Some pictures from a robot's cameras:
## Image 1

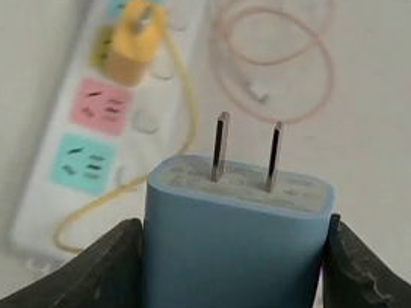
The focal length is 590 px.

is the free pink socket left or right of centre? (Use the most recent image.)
left
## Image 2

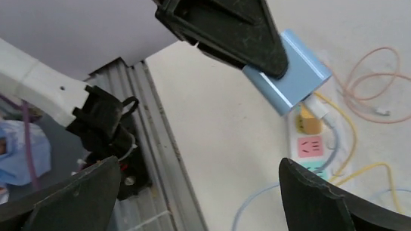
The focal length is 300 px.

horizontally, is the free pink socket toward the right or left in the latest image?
right
